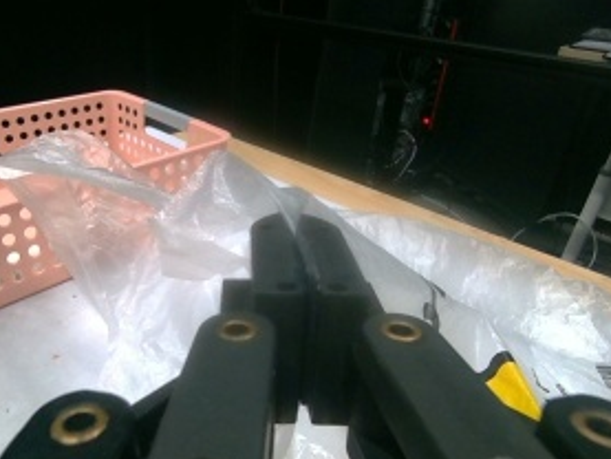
The range offset of the point at (446, 95) beyond the point at (395, 347) is 192.5 centimetres.
Out of the point at (382, 98) and the point at (58, 18), closest to the camera is the point at (58, 18).
Between the point at (464, 204) and the point at (14, 47), the one that lies farther from the camera is the point at (464, 204).
Measured from the camera, the point at (459, 49) is 103.7 centimetres away.
